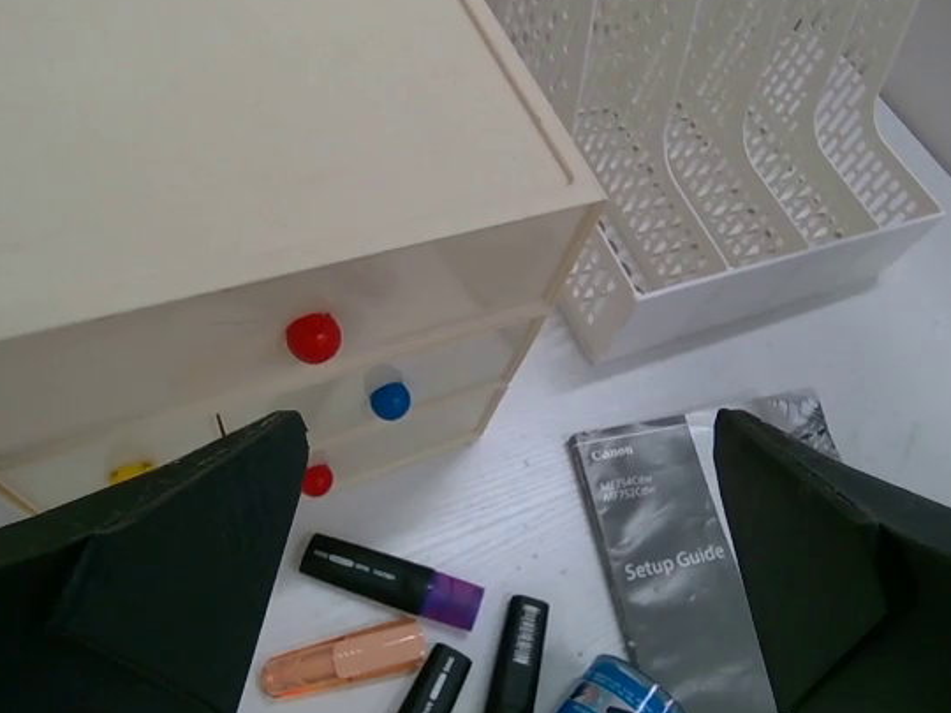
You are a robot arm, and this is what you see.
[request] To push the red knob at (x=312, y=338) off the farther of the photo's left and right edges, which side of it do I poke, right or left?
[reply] Left
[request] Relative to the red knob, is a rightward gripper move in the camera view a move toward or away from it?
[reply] Away from
